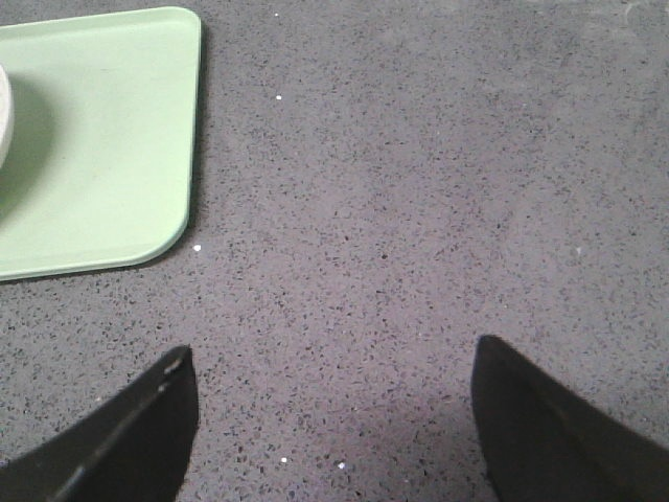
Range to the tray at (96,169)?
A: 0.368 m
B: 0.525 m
A
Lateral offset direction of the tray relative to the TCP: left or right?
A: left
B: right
A
